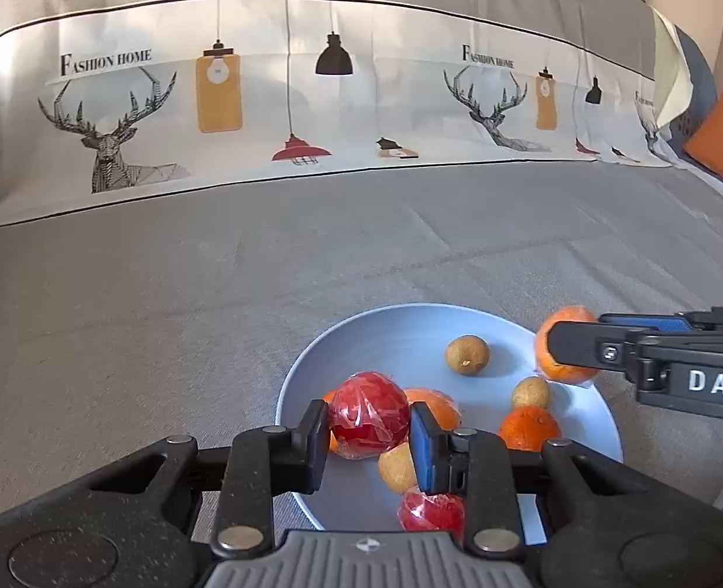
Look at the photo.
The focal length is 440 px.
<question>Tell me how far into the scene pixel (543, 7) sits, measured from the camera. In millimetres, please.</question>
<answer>666 mm</answer>
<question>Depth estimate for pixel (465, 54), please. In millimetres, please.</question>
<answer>645 mm</answer>
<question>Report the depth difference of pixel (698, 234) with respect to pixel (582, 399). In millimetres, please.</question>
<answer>313 mm</answer>
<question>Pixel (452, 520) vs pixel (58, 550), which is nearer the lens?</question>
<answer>pixel (58, 550)</answer>
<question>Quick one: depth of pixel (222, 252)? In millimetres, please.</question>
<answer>372 mm</answer>
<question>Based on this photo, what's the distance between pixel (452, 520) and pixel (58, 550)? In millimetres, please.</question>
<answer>162 mm</answer>
